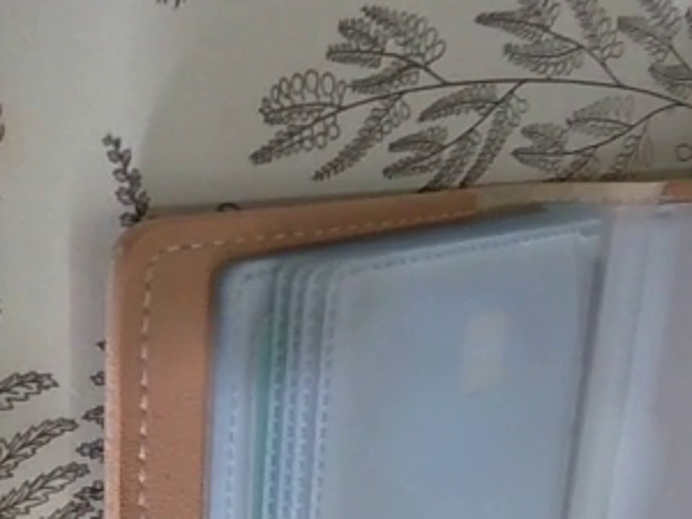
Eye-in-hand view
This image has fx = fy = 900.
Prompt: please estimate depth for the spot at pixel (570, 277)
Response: 0.134 m from the camera.

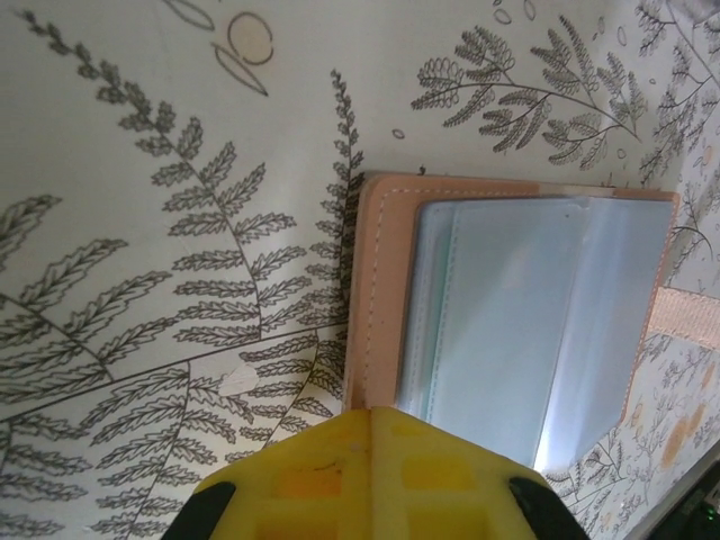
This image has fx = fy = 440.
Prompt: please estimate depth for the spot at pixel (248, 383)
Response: 0.082 m from the camera.

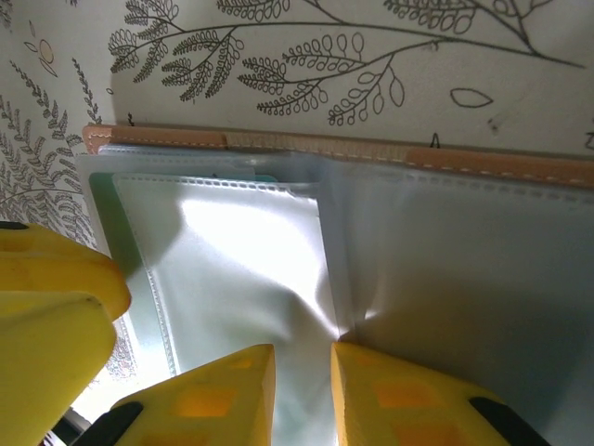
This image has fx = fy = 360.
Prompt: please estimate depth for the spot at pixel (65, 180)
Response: 0.146 m from the camera.

